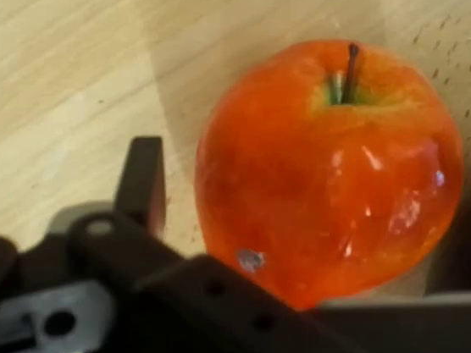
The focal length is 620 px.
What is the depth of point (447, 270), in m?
0.24
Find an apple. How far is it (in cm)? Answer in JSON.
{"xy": [328, 166], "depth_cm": 14.5}
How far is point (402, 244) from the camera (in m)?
0.15
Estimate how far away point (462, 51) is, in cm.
21.3
